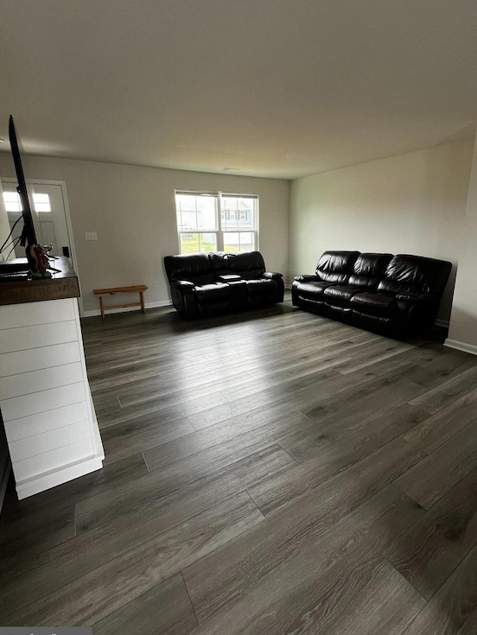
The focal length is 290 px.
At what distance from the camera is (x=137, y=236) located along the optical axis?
513cm

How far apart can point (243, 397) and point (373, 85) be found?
2.65 meters

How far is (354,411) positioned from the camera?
228 cm

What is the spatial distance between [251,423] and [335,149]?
3702mm

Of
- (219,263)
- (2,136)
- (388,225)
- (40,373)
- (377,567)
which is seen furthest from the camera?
(219,263)

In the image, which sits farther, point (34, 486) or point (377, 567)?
point (34, 486)

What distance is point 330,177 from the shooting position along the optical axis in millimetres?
5393

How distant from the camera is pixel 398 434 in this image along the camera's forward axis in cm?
203

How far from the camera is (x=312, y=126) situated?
293 cm

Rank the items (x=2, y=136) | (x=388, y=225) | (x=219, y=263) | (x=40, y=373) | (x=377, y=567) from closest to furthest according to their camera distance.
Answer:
(x=377, y=567) → (x=40, y=373) → (x=2, y=136) → (x=388, y=225) → (x=219, y=263)

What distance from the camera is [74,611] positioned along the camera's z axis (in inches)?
46.9

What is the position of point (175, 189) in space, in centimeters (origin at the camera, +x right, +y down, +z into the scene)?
(-113, -235, 526)

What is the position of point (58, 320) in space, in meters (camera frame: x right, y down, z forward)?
(-0.93, 0.01, 1.56)

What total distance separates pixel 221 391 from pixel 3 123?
132 inches

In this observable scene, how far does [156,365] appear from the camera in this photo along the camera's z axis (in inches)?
125

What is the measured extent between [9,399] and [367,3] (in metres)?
2.62

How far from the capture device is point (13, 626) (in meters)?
1.15

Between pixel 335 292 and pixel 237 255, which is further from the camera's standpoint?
pixel 237 255

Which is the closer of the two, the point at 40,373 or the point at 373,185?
the point at 40,373

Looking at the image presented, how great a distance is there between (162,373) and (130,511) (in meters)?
1.49

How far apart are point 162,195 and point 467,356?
5057mm

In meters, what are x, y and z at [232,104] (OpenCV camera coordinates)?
(-0.05, -1.84, 2.42)

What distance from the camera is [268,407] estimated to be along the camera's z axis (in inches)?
94.0
